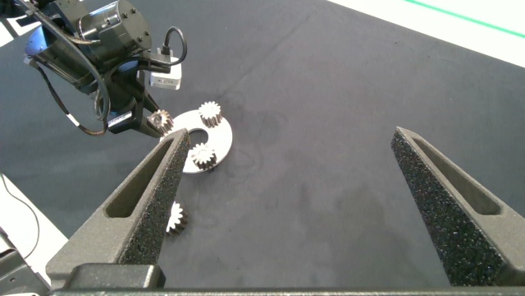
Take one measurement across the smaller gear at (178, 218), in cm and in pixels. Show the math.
Actual size: about 4.4 cm
Endpoints: (174, 234), (181, 208)
Size in pixels = sqrt((181 - 174)^2 + (234 - 208)^2) = 27 px
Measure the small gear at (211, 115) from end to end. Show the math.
Actual size: about 4.9 cm
Endpoints: (207, 102), (215, 126)
Size in pixels = sqrt((215 - 207)^2 + (126 - 102)^2) = 25 px
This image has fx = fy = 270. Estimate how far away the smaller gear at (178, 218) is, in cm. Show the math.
Depth = focal length * actual size / size in pixels = 270 * 4.4 / 27 = 44.0 cm
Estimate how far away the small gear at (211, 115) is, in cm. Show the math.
Depth = focal length * actual size / size in pixels = 270 * 4.9 / 25 = 52.9 cm
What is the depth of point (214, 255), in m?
0.41
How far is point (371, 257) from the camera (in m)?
0.40
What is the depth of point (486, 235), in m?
0.07
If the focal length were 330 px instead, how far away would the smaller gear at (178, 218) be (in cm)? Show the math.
Depth = focal length * actual size / size in pixels = 330 * 4.4 / 27 = 53.8 cm
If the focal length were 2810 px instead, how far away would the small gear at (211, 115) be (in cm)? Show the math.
Depth = focal length * actual size / size in pixels = 2810 * 4.9 / 25 = 550.8 cm
